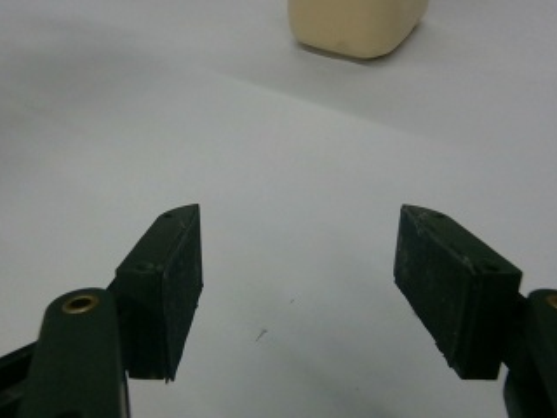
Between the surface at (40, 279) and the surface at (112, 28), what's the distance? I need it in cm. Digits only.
26.6
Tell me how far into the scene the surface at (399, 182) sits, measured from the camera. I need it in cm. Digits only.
19.5
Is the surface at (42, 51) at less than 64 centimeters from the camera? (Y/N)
Y.
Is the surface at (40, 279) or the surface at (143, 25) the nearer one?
surface at (40, 279)
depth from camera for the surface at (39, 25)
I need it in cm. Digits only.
37.6
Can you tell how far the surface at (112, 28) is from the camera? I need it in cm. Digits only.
34.9
